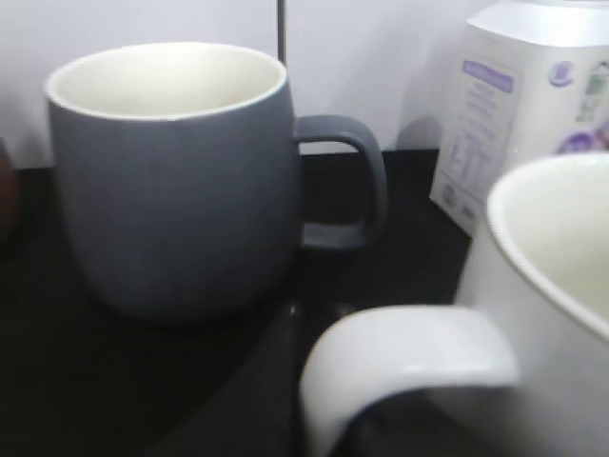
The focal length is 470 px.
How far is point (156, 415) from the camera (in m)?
0.145
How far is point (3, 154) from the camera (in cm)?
20.8
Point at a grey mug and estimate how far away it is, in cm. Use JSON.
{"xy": [170, 181], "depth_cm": 14.0}
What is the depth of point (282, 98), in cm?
15.6
